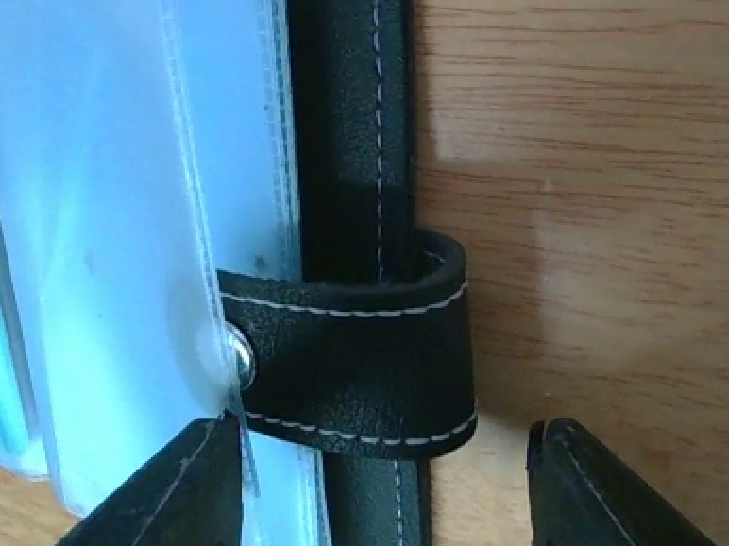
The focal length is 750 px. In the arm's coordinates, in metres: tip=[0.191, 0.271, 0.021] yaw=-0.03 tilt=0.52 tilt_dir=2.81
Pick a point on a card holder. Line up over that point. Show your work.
Card holder: pixel (361, 342)
Where the gripper would land: (384, 458)
Gap right in the image: about 0.000 m
Gap up in the image: about 0.021 m
Image right, in the arm's axes = (cos(yaw), sin(yaw)) = (cos(-0.03), sin(-0.03)) = (1.000, -0.030)
Image up, in the arm's axes = (-sin(yaw), cos(yaw)) = (0.030, 1.000)
Move = gap right * image right + gap up * image up = 0.000 * (1.000, -0.030) + 0.021 * (0.030, 1.000) = (0.001, 0.021) m
Goal = tip + move = (0.191, 0.271) + (0.001, 0.021) = (0.192, 0.292) m
Length of the move = sqrt(0.001^2 + 0.021^2) = 0.021 m
Lined up before moving (within 0.02 m)? 0.021 >= 0.02, so no
